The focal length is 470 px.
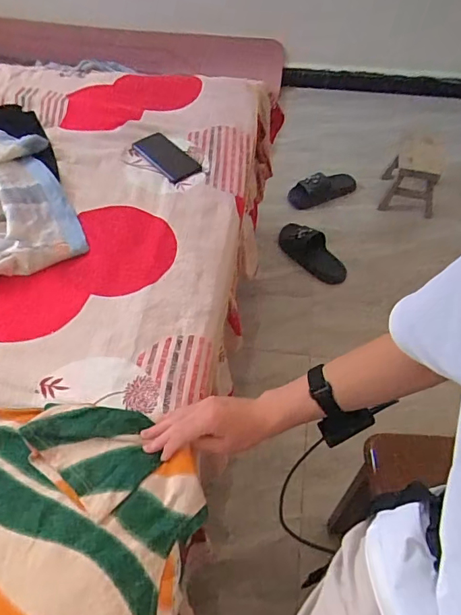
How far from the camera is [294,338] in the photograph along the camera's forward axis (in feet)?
4.479

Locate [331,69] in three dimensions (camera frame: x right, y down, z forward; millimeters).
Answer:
(446, -1054, 2058)

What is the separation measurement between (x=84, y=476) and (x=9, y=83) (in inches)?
42.64

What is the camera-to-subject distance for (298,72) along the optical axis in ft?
6.799

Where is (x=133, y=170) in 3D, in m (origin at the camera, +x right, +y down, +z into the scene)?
(-0.206, -0.294, 0.999)

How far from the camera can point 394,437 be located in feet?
2.395

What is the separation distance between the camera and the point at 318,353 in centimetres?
133.7

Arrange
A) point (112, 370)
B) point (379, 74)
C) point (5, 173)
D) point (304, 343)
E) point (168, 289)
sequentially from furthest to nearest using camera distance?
1. point (379, 74)
2. point (304, 343)
3. point (5, 173)
4. point (168, 289)
5. point (112, 370)

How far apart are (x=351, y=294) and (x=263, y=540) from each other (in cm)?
75.2

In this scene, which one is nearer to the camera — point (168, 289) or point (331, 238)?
point (168, 289)

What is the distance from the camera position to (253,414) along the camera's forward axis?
1.998 feet

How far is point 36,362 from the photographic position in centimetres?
70.7

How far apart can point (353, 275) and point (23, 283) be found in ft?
3.284

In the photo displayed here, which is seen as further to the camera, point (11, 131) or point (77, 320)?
point (11, 131)

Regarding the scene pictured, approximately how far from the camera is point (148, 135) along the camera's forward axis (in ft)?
3.480

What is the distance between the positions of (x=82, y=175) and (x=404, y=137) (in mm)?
1460

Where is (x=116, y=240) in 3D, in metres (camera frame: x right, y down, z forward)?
(-0.213, -0.126, 0.876)

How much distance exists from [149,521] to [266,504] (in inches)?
22.88

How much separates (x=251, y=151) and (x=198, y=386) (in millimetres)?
604

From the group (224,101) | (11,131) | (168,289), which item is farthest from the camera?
(224,101)

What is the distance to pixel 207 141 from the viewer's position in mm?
1039

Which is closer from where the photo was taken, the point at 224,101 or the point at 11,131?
the point at 11,131

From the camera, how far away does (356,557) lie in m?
0.504
